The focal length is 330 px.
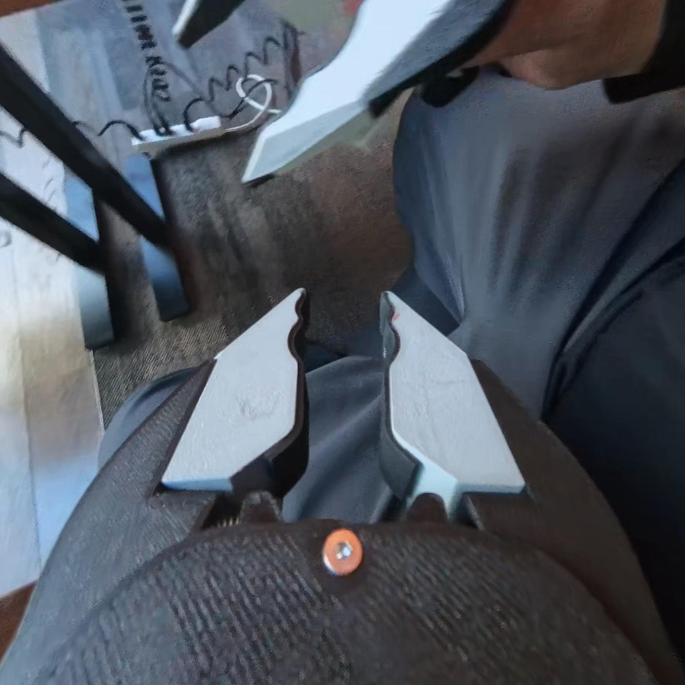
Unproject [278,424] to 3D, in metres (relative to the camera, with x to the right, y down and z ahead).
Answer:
(-0.015, 0.018, 0.076)

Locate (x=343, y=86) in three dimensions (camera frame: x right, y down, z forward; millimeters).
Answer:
(1, -97, 117)

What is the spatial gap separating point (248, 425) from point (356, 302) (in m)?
0.78

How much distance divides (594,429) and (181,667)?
19.3cm

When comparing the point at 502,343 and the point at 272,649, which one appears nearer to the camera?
the point at 272,649

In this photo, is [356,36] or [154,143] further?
[154,143]

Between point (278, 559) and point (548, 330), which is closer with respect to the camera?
point (278, 559)

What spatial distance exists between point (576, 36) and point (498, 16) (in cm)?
5.8

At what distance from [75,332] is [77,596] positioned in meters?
1.03

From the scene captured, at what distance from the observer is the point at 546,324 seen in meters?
0.21

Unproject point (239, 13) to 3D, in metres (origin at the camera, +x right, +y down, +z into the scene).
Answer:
(-0.386, -1.242, 1.159)

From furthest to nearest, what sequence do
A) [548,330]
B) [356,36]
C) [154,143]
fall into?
[154,143] → [548,330] → [356,36]

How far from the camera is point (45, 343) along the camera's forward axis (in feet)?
2.78

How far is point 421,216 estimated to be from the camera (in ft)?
0.94

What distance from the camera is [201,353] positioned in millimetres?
823

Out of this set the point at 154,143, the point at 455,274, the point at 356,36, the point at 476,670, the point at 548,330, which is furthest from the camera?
the point at 154,143

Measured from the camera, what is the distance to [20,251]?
92.2 centimetres

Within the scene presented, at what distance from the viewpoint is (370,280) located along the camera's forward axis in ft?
2.80

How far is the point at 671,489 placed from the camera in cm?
12.8

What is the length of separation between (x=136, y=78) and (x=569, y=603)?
160.0cm

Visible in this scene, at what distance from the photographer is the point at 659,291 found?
0.17 m

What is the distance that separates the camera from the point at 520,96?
237 millimetres

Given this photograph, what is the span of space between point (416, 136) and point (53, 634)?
344mm
